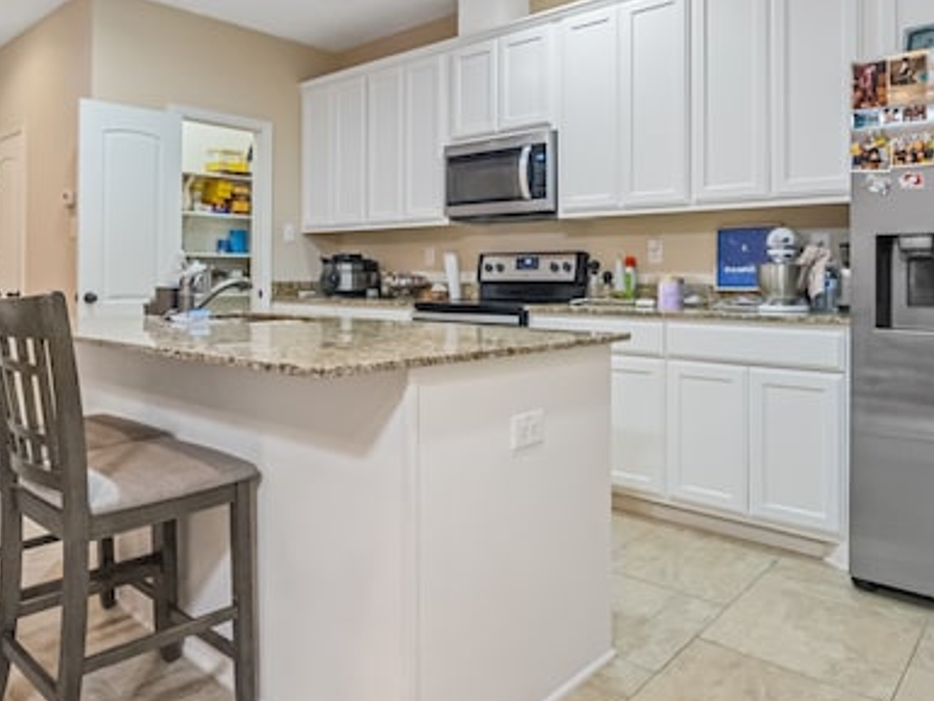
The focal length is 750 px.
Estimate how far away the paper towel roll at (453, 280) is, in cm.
476.0
